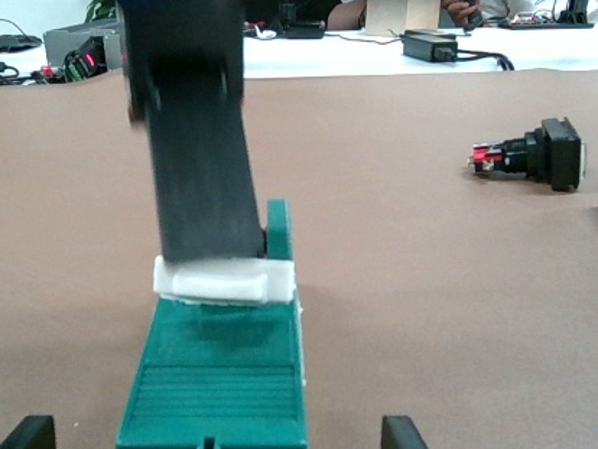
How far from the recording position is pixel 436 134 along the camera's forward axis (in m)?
0.468

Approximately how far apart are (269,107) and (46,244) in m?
0.328

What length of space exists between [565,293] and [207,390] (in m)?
0.169

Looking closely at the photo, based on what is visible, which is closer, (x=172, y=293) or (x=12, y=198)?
(x=172, y=293)

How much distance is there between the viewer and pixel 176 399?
0.133 metres

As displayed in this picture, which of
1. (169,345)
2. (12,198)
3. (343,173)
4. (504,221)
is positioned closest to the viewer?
(169,345)

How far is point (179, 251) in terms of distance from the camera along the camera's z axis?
0.146 metres

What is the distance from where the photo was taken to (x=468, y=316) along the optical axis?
0.222 meters

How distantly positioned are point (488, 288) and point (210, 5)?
0.172 meters

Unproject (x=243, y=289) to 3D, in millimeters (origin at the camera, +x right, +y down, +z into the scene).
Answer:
(-15, 17, 146)

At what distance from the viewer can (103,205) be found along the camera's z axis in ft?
1.053

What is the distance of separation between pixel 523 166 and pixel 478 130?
4.70 inches

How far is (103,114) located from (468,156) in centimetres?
34.0

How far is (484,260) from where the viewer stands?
0.266 metres

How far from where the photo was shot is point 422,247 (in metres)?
0.276

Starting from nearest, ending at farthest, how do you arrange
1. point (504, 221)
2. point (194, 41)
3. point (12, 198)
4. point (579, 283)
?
point (194, 41)
point (579, 283)
point (504, 221)
point (12, 198)

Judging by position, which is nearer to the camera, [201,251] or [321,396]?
[201,251]

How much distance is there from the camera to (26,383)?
0.585 ft

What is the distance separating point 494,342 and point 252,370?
0.104m

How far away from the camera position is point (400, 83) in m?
0.680

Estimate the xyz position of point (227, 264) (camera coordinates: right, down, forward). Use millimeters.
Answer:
(-19, 11, 148)

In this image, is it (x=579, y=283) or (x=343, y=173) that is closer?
(x=579, y=283)

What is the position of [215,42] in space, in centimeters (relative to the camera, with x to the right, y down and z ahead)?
(-2.0, -4.3, 13.0)
